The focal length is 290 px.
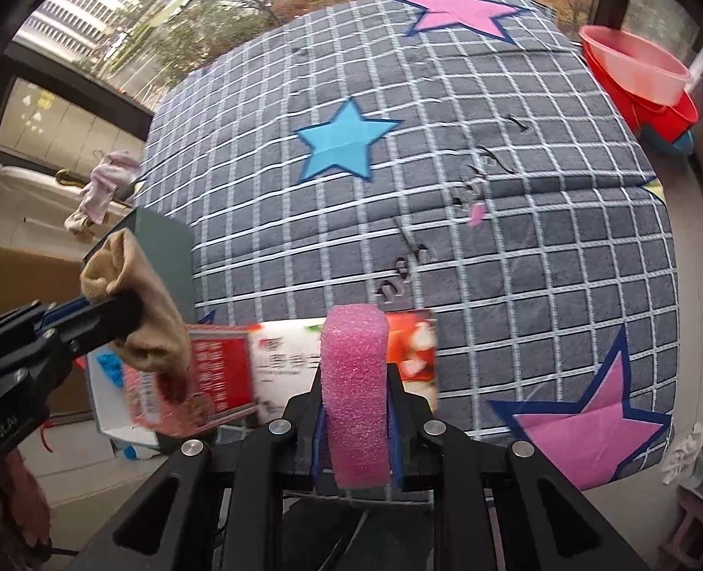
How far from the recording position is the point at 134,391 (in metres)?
0.166

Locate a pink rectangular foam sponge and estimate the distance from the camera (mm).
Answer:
(355,390), 91 mm

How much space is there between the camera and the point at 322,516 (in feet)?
1.419

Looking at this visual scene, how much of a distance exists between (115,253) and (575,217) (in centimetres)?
35.4

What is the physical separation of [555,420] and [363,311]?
0.237 metres

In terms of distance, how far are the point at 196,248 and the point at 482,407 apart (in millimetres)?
390

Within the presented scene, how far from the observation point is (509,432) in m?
0.210

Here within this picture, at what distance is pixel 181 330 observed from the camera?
0.400 ft

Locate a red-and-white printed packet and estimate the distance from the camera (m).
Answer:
[280, 366], 0.222 m

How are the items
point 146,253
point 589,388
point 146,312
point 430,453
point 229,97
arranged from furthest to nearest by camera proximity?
point 229,97
point 146,253
point 589,388
point 146,312
point 430,453

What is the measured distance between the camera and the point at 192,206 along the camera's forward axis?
0.372 meters

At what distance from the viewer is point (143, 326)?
0.359 feet

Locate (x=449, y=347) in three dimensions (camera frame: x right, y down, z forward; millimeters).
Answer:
(88, 55, 245)

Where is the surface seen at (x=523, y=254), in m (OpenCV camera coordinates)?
(0.159, -0.030, 0.233)

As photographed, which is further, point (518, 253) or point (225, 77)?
point (225, 77)

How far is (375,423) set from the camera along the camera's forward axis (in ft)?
0.303

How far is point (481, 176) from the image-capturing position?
0.825 feet

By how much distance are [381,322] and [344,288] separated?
0.188 metres

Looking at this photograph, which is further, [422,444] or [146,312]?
[146,312]
